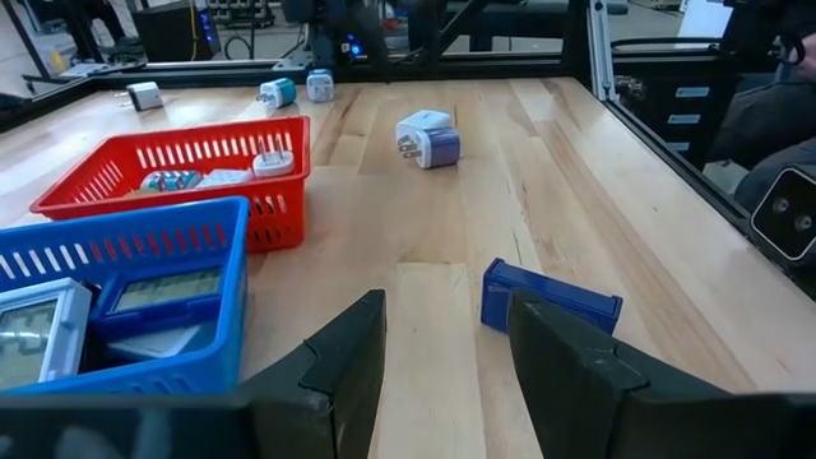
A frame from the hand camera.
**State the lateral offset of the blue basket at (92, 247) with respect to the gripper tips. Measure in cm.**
18.0 cm left

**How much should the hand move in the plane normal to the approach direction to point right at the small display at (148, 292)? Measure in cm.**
14.1 cm left, 4.1 cm down

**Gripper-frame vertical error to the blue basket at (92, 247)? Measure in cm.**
2.6 cm down

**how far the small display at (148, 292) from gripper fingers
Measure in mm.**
169 mm

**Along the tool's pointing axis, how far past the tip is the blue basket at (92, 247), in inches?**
4.1 in

